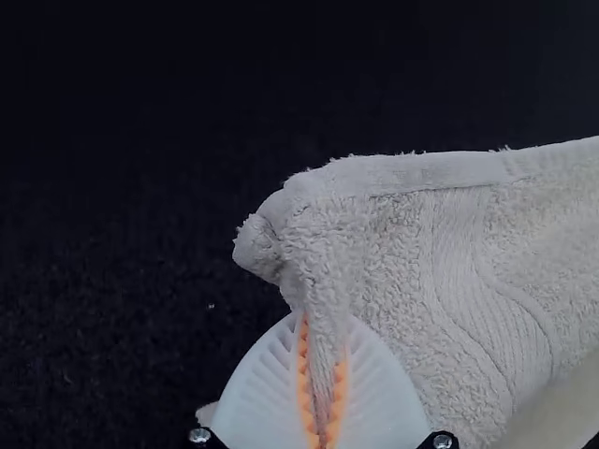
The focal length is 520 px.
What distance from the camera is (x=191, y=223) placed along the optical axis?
22.4 centimetres

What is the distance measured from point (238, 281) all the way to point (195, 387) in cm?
5.1

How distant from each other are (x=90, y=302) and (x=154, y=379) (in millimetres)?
43

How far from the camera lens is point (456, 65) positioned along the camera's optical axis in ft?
1.130

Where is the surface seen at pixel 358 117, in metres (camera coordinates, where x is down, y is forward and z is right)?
(-0.066, 0.287, 0.018)

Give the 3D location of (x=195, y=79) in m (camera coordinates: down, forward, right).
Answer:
(-0.087, 0.272, -0.075)

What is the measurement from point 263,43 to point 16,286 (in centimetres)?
20.9

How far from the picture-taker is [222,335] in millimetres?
201

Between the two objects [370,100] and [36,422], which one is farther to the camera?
[370,100]

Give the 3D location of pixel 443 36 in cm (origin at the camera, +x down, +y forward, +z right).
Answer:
(-15.3, 36.4, 9.0)

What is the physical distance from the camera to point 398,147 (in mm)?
282

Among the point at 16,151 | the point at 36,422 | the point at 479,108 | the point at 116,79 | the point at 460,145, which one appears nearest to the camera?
the point at 36,422

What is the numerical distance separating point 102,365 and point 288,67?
202mm

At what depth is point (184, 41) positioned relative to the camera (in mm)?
289

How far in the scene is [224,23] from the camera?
307 millimetres

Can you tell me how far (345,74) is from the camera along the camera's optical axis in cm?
30.5

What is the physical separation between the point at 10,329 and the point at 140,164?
4.11 inches

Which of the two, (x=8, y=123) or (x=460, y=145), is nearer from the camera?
(x=8, y=123)

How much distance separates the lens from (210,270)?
0.214 metres

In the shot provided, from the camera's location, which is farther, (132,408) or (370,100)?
(370,100)

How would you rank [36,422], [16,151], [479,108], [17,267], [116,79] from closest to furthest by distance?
[36,422], [17,267], [16,151], [116,79], [479,108]

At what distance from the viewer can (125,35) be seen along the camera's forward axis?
281 millimetres

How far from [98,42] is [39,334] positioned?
18.9 centimetres
